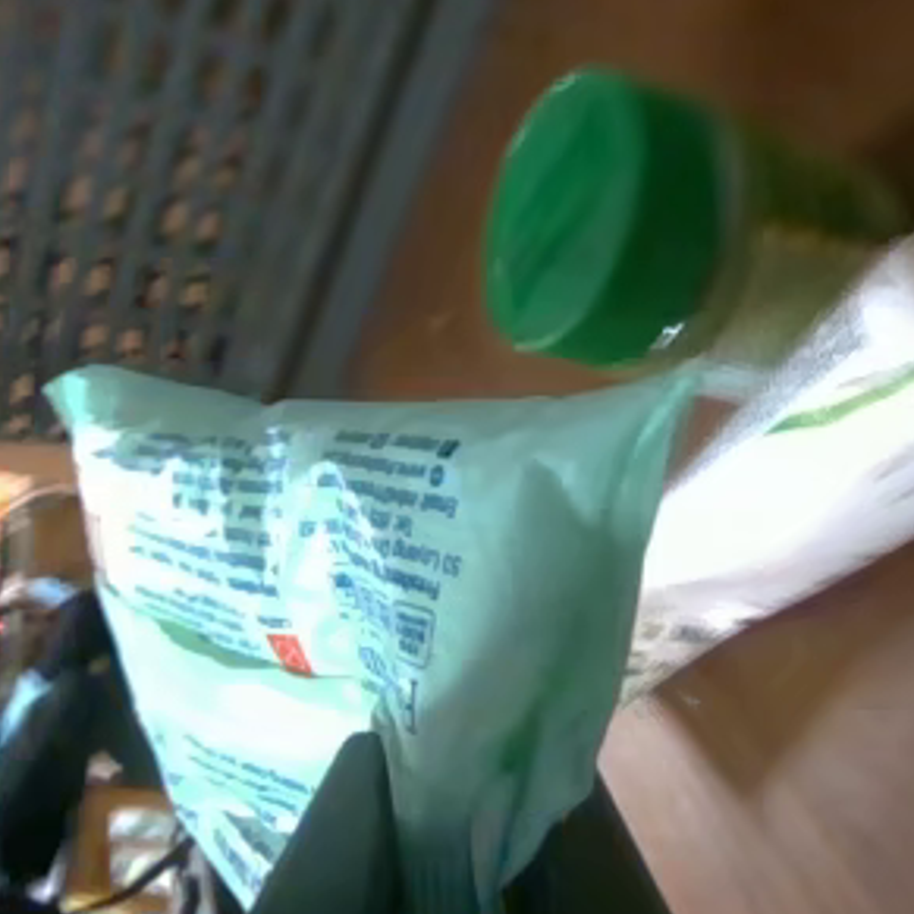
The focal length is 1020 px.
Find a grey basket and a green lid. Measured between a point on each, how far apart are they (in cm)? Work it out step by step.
Grey basket: at (142, 45), depth ≈ 44.2 cm
Green lid: at (610, 190), depth ≈ 21.4 cm
Difference in the image plane ≈ 20.3 cm
Depth difference = 44.2 - 21.4 = 22.8 cm
Distance = √(difference in the image plane² + depth difference²) = √(20.3² + 22.8²) = 30.5 cm
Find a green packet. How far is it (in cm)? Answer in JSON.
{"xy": [369, 560], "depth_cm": 9.8}
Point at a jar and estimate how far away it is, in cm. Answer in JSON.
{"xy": [689, 237], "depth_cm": 21.5}
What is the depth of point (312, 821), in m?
0.075
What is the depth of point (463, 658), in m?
0.085
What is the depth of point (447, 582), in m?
0.089
